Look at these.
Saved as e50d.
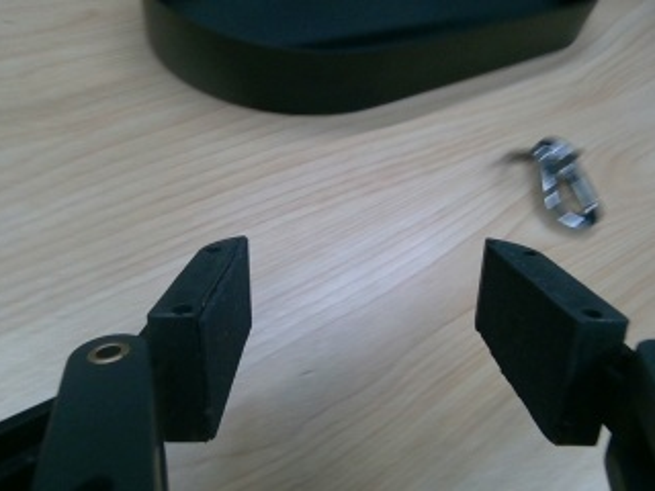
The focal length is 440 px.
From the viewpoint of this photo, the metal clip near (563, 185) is 190 mm away.
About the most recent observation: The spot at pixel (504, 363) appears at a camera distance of 91 mm.
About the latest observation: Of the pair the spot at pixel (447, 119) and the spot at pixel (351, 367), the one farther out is the spot at pixel (447, 119).
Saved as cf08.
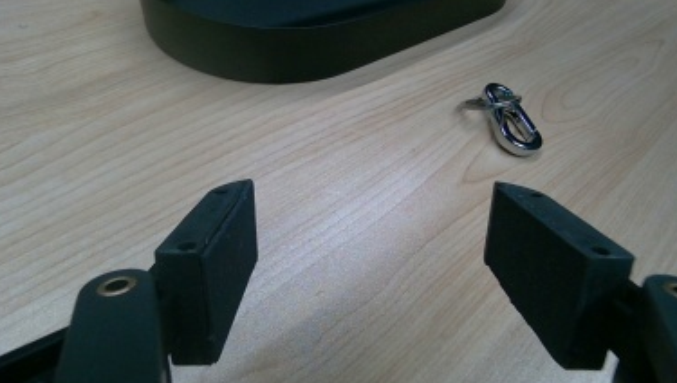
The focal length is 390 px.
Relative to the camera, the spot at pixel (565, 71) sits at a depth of 250 mm.
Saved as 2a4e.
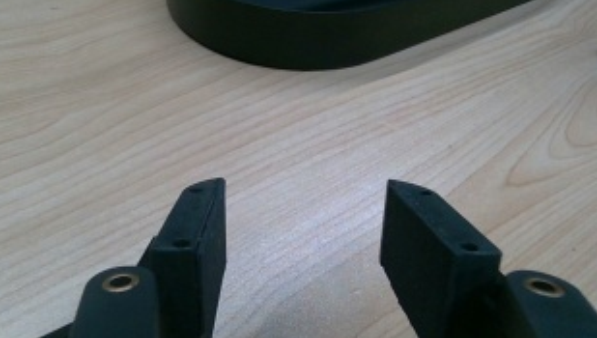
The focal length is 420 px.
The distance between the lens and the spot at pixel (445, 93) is 213 mm.
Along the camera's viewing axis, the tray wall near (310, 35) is 200 mm out.
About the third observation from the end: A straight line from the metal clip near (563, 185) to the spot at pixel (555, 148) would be 17 mm long.
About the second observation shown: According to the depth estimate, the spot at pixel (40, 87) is 181 mm from the camera.
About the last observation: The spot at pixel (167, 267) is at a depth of 69 mm.
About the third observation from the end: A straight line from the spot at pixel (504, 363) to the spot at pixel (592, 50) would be 276 mm long.
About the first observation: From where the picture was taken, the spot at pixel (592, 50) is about 282 mm away.
